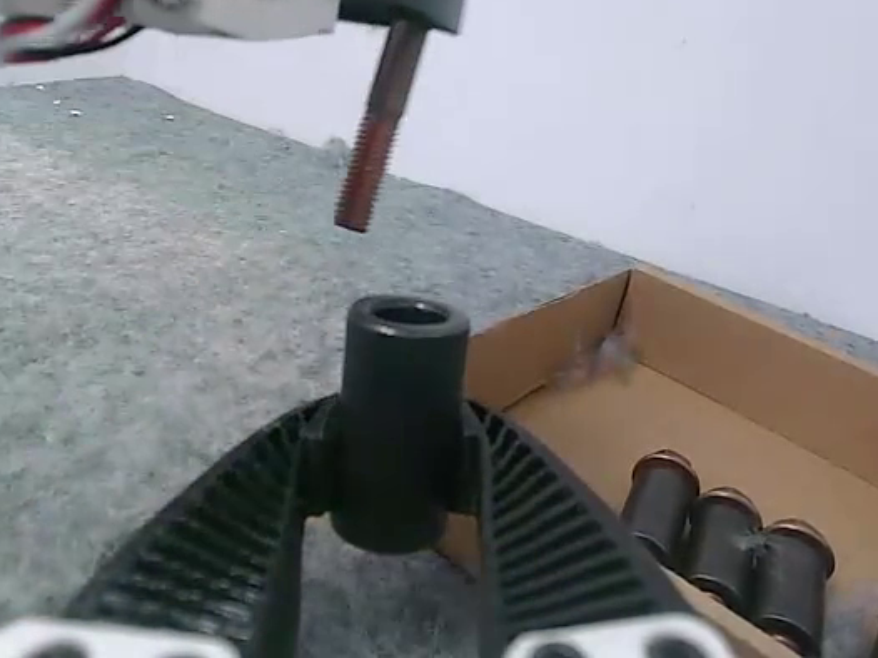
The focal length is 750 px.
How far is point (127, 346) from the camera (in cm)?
29.6
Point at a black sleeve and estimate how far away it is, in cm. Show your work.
Pixel: (398, 416)
Opposite edges: (390, 553), (413, 297)
Size in pixels = √((413 - 390)² + (553 - 297)²) = 257 px
Actual size ≈ 3.9 cm
Distance from the camera = focal length · actual size / size in pixels = 750 · 3.9 / 257 = 11.4 cm
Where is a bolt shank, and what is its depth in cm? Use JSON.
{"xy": [379, 132], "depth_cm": 16.4}
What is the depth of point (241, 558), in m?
0.085
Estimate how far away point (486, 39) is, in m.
0.478
